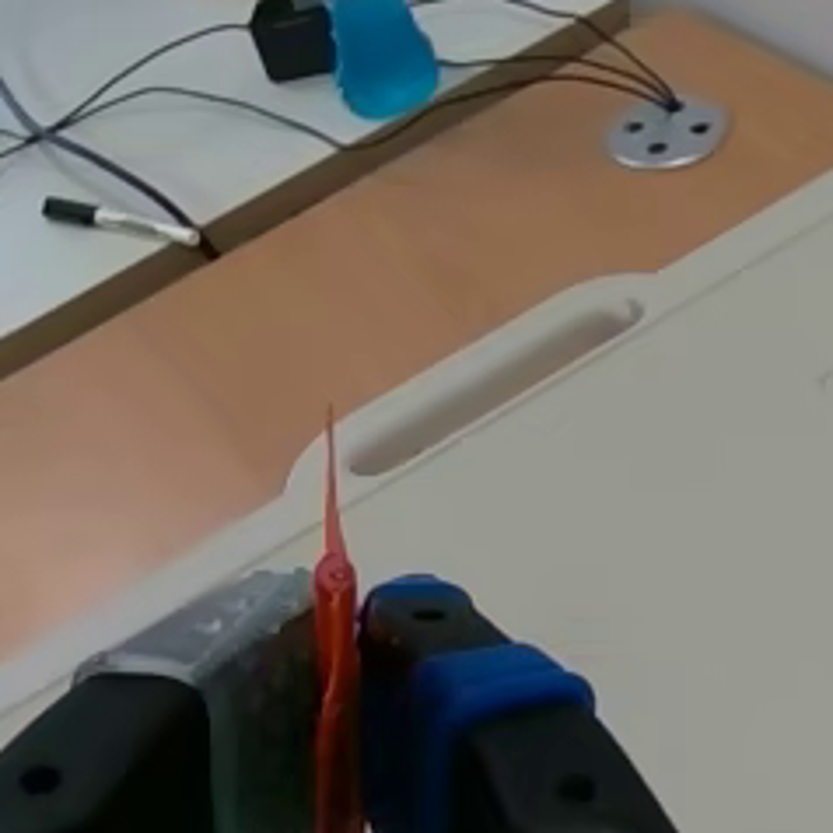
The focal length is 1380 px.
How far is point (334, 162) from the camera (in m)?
0.92
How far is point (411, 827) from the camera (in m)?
0.11
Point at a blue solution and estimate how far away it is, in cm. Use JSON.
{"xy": [386, 64], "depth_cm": 93.3}
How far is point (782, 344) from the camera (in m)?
0.40
